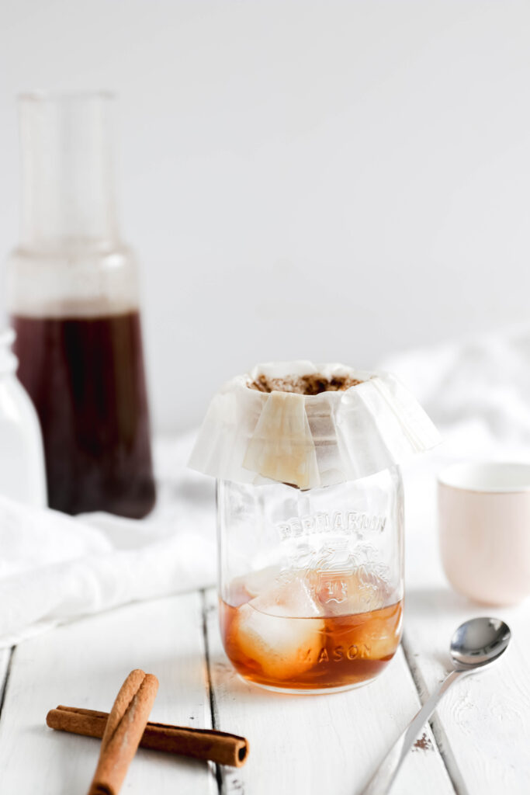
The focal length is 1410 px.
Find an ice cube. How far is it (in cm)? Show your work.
Position in the image: (282, 629)
Edge pixels: (276, 679), (287, 578)
Size in pixels = sqrt((287 - 276)**2 + (679 - 578)**2) = 102 px
Real size ~ 4.3 cm
Distance from the camera = focal length * real size / size in pixels = 1410 * 4.3 / 102 = 59.4 cm
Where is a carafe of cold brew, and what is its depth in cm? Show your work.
Position in the image: (80, 312)
Edge pixels: (55, 96), (102, 509)
Size in pixels = sqrt((102 - 55)**2 + (509 - 96)**2) = 416 px
Real size ~ 23.9 cm
Distance from the camera = focal length * real size / size in pixels = 1410 * 23.9 / 416 = 81.0 cm
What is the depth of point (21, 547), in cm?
70.4
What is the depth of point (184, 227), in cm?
104.6
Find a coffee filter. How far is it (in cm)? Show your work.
Position in the image: (310, 428)
Edge pixels: (199, 435), (430, 421)
Size in pixels = sqrt((430 - 199)**2 + (435 - 421)**2) = 231 px
Real size ~ 9.5 cm
Distance from the camera = focal length * real size / size in pixels = 1410 * 9.5 / 231 = 58.0 cm
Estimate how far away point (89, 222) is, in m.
0.813
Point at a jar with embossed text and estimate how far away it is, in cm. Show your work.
Position in the image: (310, 525)
Edge pixels: (307, 692), (312, 365)
Size in pixels = sqrt((312 - 307)**2 + (692 - 365)**2) = 327 px
Real size ~ 13.8 cm
Distance from the camera = focal length * real size / size in pixels = 1410 * 13.8 / 327 = 59.5 cm
